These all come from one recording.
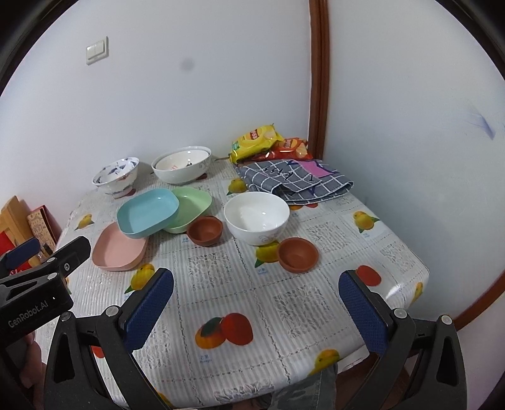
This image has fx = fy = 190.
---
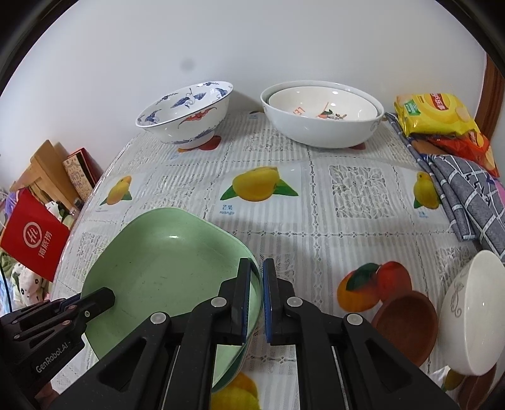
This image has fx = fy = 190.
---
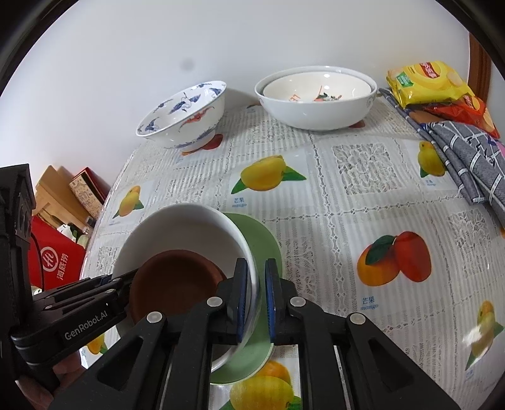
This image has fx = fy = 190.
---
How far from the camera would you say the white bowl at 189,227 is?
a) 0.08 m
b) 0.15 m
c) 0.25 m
b) 0.15 m
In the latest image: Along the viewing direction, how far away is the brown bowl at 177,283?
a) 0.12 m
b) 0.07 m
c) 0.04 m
a) 0.12 m
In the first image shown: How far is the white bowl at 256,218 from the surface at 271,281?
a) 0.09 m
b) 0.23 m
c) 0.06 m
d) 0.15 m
d) 0.15 m
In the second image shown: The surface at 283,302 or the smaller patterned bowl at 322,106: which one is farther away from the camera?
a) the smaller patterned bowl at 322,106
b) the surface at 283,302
a) the smaller patterned bowl at 322,106
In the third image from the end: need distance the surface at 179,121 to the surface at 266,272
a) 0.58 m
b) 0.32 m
a) 0.58 m
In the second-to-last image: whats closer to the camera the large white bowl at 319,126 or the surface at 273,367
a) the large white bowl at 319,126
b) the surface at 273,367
b) the surface at 273,367
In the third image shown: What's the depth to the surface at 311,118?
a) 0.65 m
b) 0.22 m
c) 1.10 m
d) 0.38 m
b) 0.22 m
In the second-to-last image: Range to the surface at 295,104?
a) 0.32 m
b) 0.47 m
a) 0.32 m
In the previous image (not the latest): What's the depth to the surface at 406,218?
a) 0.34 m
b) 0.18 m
b) 0.18 m
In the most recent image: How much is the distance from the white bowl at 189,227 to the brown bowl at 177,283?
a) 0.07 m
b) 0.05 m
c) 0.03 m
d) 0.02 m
b) 0.05 m
